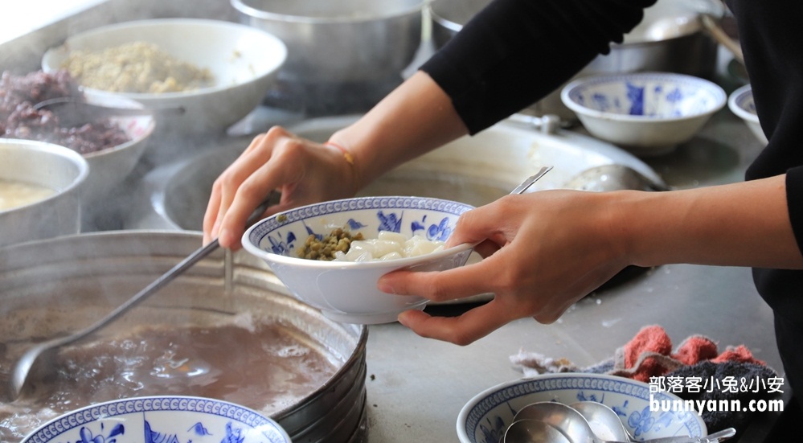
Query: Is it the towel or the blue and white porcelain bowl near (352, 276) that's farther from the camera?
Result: the towel
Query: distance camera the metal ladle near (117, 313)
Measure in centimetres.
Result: 94.6 centimeters
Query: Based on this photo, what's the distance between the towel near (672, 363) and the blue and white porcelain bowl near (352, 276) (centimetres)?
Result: 29.0 centimeters
